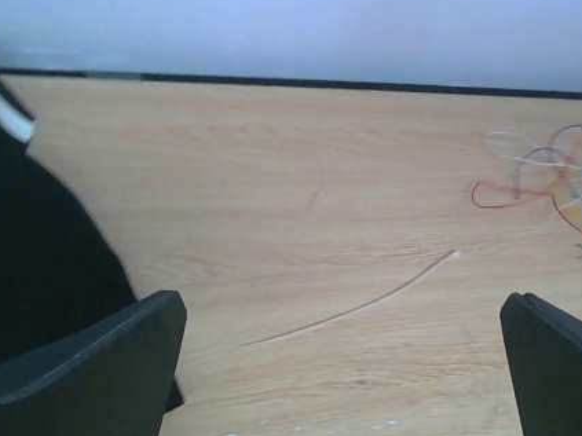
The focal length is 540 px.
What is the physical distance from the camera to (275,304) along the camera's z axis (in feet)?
1.556

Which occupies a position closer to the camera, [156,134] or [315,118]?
[156,134]

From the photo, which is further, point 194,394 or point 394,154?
point 394,154

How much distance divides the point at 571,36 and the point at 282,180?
1.560 feet

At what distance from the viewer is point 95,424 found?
100 mm

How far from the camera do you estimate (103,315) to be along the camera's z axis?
0.406 metres

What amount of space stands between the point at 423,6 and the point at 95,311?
50.3cm

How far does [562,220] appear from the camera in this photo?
0.614m

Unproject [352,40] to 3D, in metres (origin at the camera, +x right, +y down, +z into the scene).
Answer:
(0.078, -0.218, 0.671)

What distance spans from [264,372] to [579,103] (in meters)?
0.630

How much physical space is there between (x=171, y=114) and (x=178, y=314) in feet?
1.533

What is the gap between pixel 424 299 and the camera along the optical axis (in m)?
0.509

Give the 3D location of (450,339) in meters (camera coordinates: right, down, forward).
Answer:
(0.149, 0.113, 0.488)

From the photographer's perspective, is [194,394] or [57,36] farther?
[57,36]

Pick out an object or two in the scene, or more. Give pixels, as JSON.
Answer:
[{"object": "zip tie", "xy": [359, 304]}]

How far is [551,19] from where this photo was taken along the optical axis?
69.1cm

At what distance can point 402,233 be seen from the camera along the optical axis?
553 millimetres

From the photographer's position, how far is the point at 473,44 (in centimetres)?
70.5
